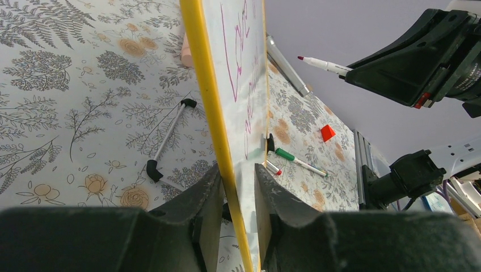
> To slide the marker at (326,65) to the horizontal centre of the photo, which way should it move, right or left?
left
> To extend this photo's scene beyond the marker at (326,65), continuing away from the gripper, should I add canvas on the left or right edge?
right
